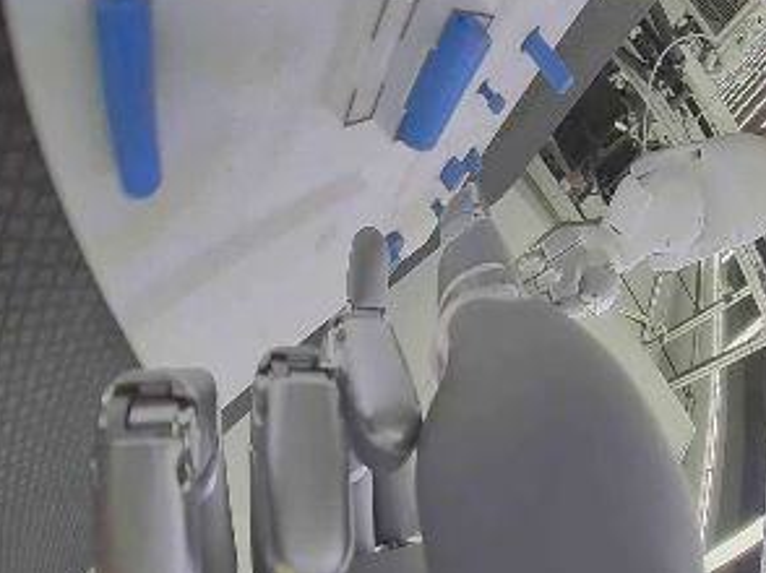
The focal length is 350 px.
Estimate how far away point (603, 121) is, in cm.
153.8
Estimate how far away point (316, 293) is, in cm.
31.8
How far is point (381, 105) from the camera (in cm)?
15.7
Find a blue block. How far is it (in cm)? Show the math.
Pixel: (441, 74)
Edge pixels: (407, 142), (478, 17)
Span in pixels = sqrt((478 - 407)^2 + (142 - 17)^2) = 144 px
Physical span: about 6.4 cm
Distance from the camera = focal length * physical span / span in pixels = 350 * 6.4 / 144 = 15.6 cm
